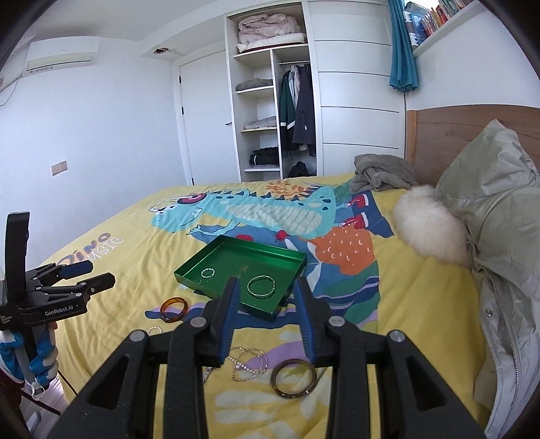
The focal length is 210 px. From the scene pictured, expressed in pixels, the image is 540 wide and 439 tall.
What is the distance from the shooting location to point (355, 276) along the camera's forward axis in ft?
1.435

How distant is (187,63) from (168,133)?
1.011 m

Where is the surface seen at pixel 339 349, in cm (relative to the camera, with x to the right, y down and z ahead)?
(2.6, 4.4, 6.3)

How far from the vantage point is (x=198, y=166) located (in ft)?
8.614

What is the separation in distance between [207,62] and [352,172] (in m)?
2.235

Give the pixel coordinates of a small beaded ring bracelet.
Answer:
(208, 273)

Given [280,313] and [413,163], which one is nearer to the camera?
[280,313]

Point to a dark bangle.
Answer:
[293,377]

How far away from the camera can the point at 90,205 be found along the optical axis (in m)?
1.429

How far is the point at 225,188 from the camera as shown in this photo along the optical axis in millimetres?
1300

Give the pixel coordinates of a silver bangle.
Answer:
(261, 286)

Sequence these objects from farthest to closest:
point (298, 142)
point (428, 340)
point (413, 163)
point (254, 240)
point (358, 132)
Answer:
point (298, 142), point (358, 132), point (413, 163), point (254, 240), point (428, 340)

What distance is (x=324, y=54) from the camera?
113.7 centimetres

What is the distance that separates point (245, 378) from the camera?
28.6 cm

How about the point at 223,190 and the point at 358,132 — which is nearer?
the point at 223,190

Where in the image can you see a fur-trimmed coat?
(489, 236)

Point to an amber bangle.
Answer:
(173, 309)

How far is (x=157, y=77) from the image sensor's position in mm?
1845

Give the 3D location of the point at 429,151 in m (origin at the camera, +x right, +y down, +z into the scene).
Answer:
(0.866, -0.407, 0.796)

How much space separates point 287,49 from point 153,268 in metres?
1.850

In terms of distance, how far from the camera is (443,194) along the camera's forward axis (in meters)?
0.313

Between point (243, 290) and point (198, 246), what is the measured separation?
0.906 ft

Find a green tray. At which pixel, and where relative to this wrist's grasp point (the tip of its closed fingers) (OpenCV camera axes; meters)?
(297, 270), offset (0.073, 0.068, 0.367)
